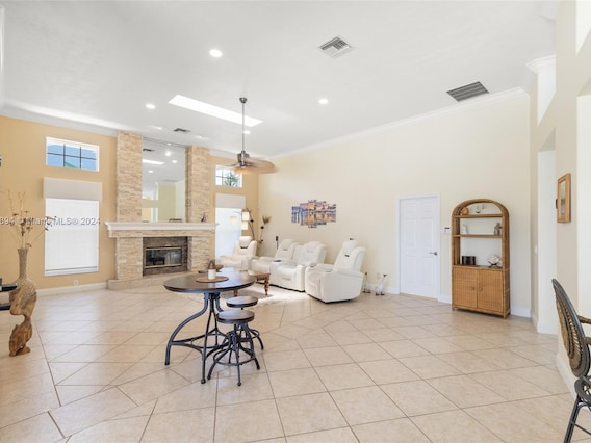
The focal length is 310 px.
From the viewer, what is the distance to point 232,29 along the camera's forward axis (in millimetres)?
3314

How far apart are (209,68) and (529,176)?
191 inches

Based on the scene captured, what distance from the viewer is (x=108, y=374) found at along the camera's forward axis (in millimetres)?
2817

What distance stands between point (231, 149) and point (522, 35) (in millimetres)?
6689

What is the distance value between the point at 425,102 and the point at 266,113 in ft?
9.15

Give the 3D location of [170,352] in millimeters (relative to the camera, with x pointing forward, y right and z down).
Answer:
(3139, -1272, 1327)

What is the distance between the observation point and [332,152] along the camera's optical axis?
745 centimetres

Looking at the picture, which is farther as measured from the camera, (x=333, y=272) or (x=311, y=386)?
(x=333, y=272)

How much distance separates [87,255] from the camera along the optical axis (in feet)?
21.9

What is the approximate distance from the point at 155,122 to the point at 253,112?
7.05 ft

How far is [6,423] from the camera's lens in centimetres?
213

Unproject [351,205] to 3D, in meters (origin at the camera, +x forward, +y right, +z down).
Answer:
(7.00, 1.28, -0.37)

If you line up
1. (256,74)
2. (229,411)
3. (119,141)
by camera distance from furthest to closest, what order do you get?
1. (119,141)
2. (256,74)
3. (229,411)

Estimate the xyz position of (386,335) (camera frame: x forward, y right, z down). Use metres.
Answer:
(3.82, 1.14, 1.42)

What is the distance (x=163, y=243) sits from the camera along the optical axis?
793cm

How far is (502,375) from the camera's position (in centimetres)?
275

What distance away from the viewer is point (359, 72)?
4194mm

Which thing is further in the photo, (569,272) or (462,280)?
(462,280)

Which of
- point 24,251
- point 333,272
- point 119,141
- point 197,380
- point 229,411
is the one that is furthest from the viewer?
point 119,141

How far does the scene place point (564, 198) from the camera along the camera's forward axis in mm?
2632

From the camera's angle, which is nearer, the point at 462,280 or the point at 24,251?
the point at 24,251

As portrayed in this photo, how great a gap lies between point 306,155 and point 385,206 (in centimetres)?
280

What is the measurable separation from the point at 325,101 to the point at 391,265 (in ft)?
11.3
